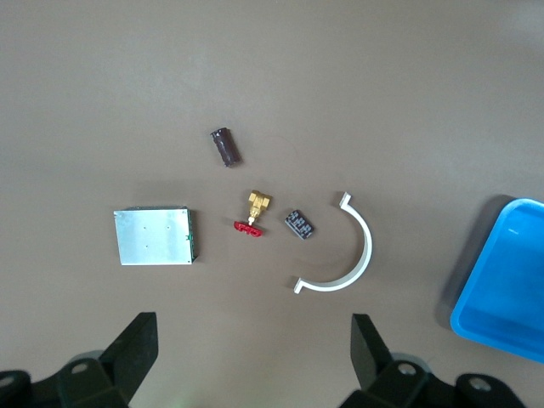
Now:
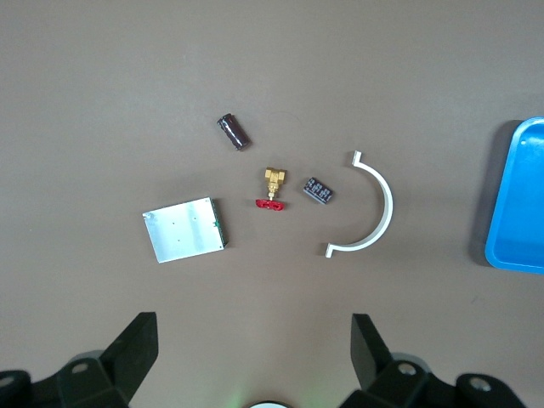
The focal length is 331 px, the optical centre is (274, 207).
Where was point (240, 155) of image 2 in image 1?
[227, 171]
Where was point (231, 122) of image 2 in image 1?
[225, 137]
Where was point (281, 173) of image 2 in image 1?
[266, 200]
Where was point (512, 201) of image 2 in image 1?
[487, 272]
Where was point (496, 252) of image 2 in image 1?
[461, 319]
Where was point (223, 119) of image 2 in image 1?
[217, 132]
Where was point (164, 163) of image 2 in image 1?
[147, 163]
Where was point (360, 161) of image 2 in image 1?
[348, 204]
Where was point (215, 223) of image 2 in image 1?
[188, 237]
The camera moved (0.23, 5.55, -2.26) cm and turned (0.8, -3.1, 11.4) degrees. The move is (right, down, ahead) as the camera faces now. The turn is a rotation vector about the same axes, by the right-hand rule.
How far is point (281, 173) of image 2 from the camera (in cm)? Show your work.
Same point in image 1: (266, 200)
Lens distortion: small
With the camera's turn undone = (266, 200) rotated by (-0.8, 3.1, -11.4) degrees = (283, 205)
Disparity in y = 205 - 173 = 32 px
Pixels from centre = 205 - 207 = -2 px
Depth = (focal length * move down - pixels from centre * move ahead) / disparity = (331 * 5.55 - (-2) * (-2.26)) / 32 = (1837.05 - 4.52) / 32 = 1832.53 / 32 = 57.3 cm
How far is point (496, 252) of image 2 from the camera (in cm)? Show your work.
Same point in image 1: (461, 319)
Lens distortion: small
With the camera's turn undone = (461, 319) rotated by (-0.8, 3.1, -11.4) degrees = (506, 286)
Disparity in y = 286 - 252 = 34 px
Pixels from centre = 286 - 207 = 79 px
Depth = (focal length * move down - pixels from centre * move ahead) / disparity = (331 * 5.55 - 79 * (-2.26)) / 34 = (1837.05 - (-178.54)) / 34 = 2015.59 / 34 = 59.3 cm
